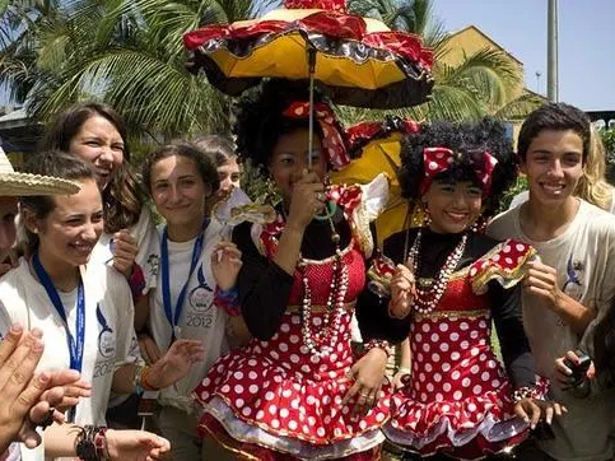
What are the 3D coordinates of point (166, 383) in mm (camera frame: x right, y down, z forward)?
(-576, 625, 3174)

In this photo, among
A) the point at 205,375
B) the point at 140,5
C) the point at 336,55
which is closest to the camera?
the point at 336,55

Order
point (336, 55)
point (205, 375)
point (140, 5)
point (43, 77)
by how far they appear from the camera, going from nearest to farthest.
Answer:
point (336, 55) → point (205, 375) → point (140, 5) → point (43, 77)

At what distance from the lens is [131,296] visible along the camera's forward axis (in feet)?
10.9

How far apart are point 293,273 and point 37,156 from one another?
121cm

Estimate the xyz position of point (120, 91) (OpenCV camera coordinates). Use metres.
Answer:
(-2.92, -2.18, 12.17)

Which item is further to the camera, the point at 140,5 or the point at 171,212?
the point at 140,5

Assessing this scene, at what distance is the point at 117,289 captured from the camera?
3248 millimetres

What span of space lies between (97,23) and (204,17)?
2009 mm

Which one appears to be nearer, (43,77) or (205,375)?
(205,375)

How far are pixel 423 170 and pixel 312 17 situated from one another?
2.88ft

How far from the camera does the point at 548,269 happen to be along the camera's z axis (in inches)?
122

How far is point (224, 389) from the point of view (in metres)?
3.02

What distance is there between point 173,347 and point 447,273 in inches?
45.4

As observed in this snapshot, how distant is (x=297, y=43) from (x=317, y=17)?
341 millimetres

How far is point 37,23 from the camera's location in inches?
769

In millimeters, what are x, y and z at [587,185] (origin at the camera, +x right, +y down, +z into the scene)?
(1443, -233, 3970)

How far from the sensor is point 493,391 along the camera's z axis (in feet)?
10.2

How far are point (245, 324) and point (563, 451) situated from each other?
142 centimetres

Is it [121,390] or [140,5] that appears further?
[140,5]

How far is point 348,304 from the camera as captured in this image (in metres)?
3.16

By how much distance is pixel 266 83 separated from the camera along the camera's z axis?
3479 mm

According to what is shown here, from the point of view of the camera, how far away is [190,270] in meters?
3.52
